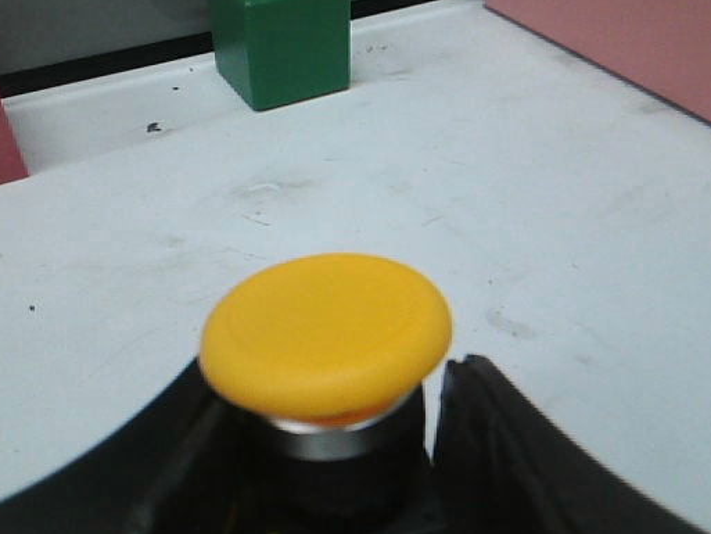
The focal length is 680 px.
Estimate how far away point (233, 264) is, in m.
0.228
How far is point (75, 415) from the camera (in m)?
0.181
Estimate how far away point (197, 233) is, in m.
0.240
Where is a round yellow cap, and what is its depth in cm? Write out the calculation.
Pixel: (325, 337)
Opposite edges: (203, 339), (449, 339)
Size in pixels = 449 - 203 = 246 px
Real size ≈ 3.6 cm
Depth = focal length × real size / size in pixels = 680 × 3.6 / 246 = 10.0 cm
